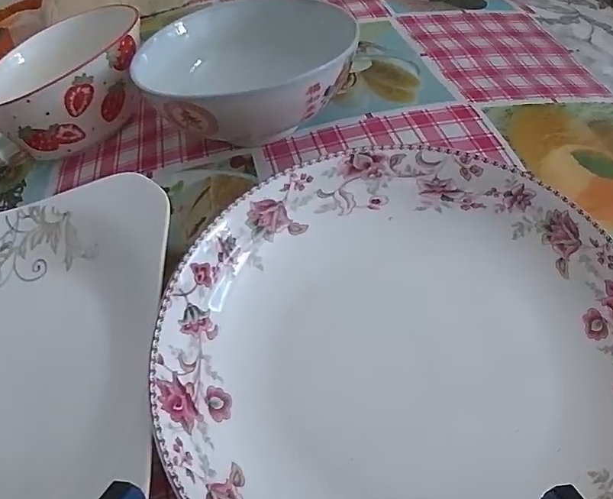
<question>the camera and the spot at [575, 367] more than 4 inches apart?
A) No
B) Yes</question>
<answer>B</answer>
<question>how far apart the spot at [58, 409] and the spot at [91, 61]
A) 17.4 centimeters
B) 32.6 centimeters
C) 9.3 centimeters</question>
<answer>A</answer>
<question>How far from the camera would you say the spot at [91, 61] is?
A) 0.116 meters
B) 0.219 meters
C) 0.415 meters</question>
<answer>B</answer>
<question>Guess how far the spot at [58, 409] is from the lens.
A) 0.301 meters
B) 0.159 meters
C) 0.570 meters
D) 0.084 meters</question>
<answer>B</answer>
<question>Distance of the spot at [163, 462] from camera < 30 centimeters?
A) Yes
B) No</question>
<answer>A</answer>
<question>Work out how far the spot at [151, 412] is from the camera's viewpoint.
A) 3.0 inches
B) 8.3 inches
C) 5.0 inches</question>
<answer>C</answer>
